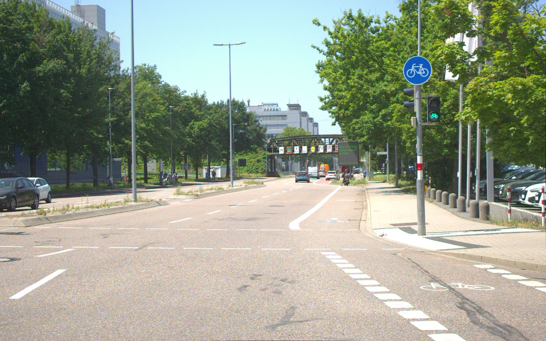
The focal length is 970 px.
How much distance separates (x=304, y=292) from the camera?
1164 cm

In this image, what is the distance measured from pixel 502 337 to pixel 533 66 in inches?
574

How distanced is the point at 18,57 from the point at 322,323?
71.1 meters

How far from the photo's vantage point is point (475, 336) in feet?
28.1

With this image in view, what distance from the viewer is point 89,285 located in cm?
1230

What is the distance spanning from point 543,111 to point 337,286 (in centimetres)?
916

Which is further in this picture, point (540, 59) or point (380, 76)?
point (380, 76)

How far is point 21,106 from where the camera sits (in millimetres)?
72920

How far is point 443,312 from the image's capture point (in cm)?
1001

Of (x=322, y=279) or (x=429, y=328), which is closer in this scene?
(x=429, y=328)

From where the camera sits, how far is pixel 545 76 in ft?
69.8

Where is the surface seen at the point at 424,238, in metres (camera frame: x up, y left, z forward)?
(-1.45, -3.11, 19.83)

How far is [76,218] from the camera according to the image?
2728 cm

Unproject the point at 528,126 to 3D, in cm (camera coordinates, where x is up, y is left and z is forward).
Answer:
(86, -545, 2064)

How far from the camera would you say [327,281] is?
41.8 ft

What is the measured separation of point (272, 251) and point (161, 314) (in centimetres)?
743

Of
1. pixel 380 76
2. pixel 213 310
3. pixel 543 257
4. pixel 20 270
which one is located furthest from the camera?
pixel 380 76

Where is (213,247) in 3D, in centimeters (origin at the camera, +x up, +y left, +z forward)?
(-148, 106, 1799)

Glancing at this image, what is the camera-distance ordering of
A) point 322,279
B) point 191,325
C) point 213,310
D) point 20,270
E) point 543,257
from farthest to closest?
point 543,257
point 20,270
point 322,279
point 213,310
point 191,325

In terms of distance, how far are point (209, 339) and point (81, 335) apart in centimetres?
117

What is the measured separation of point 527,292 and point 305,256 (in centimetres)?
511

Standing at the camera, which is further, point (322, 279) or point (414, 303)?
point (322, 279)

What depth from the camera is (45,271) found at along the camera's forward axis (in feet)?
45.7
